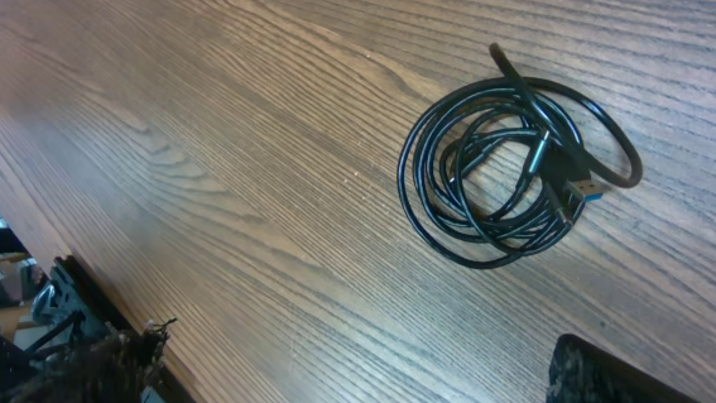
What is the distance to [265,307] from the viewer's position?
14.04 inches

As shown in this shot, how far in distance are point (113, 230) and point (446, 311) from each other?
1.278ft

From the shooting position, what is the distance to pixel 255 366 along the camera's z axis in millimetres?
363

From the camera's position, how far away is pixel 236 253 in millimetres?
372

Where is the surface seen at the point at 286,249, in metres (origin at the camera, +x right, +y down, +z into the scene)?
(-0.061, 0.041, 0.345)

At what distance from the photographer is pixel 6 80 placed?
0.580 metres

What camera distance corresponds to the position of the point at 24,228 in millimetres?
562

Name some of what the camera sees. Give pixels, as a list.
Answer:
- coiled cable (509, 168)

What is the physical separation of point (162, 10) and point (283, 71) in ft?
0.587

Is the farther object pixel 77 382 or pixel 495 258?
pixel 495 258

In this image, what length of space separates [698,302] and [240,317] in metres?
0.331

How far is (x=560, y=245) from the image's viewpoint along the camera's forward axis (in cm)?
24.7

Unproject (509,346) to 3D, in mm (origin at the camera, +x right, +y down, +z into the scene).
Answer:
(97, 93, 261)

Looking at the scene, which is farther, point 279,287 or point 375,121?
point 279,287

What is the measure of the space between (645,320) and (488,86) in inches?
6.24

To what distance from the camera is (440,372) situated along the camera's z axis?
0.284m

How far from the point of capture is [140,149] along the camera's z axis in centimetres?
43.6

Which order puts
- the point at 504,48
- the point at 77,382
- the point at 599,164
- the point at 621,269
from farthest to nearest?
the point at 504,48 → the point at 621,269 → the point at 599,164 → the point at 77,382
